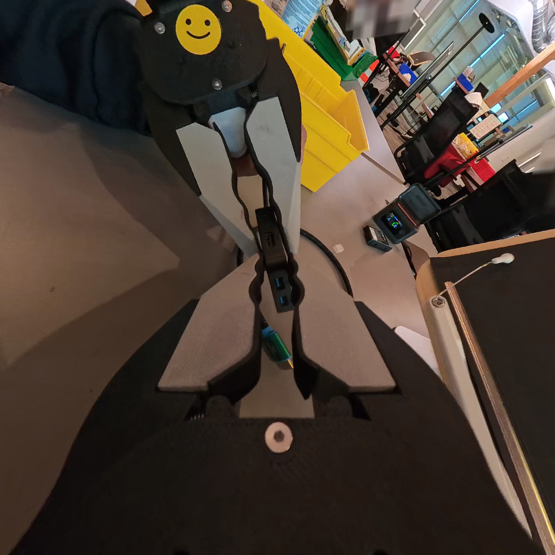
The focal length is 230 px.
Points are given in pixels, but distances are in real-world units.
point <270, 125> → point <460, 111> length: 258.4 centimeters.
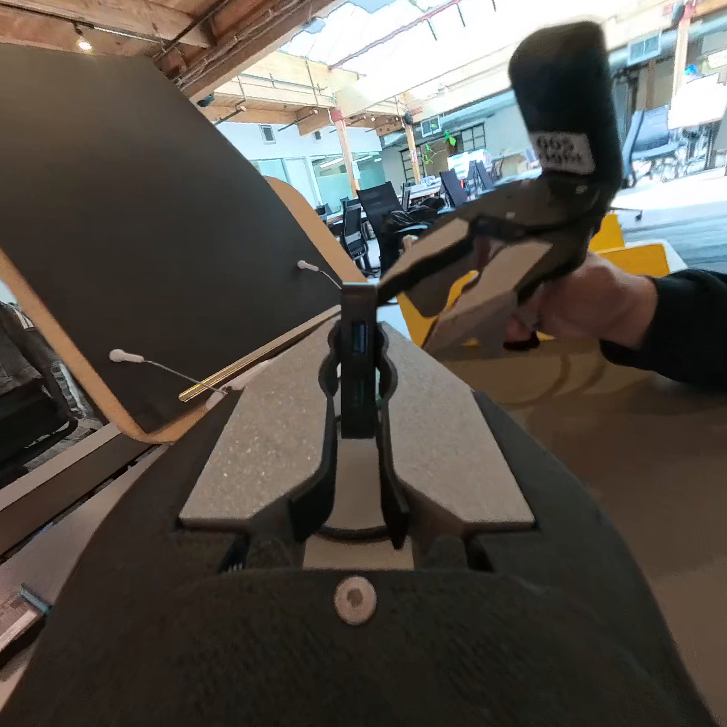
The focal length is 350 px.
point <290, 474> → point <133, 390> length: 26.4 centimeters.
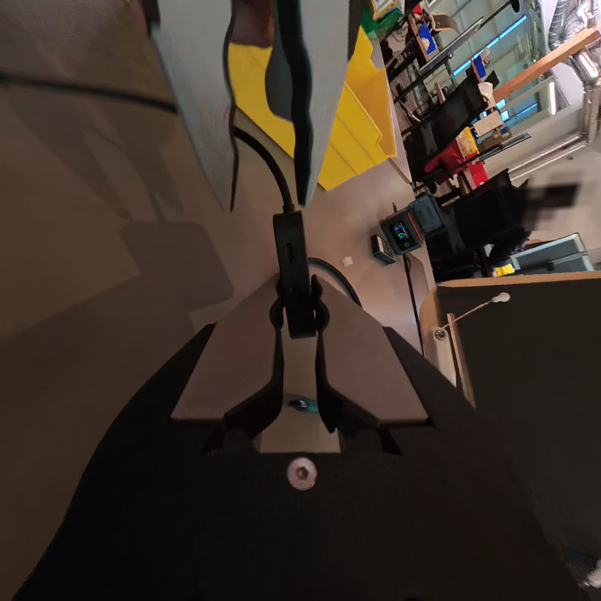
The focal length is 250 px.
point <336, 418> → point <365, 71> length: 50.9 centimeters.
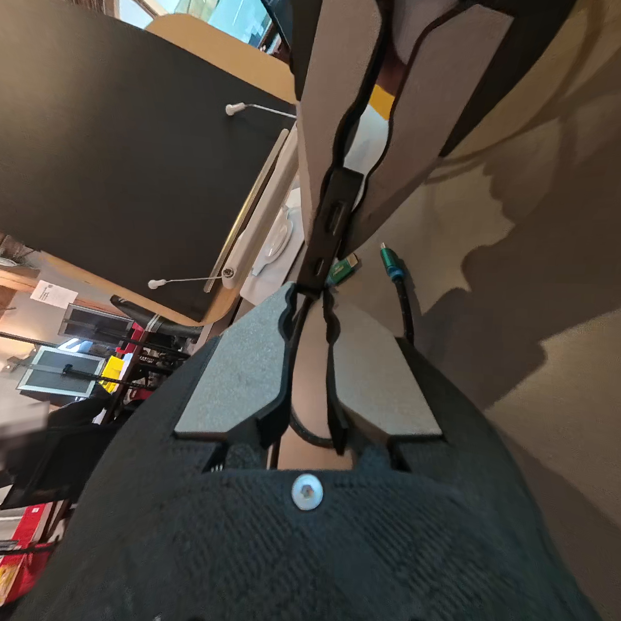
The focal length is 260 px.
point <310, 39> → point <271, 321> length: 11.1 centimeters.
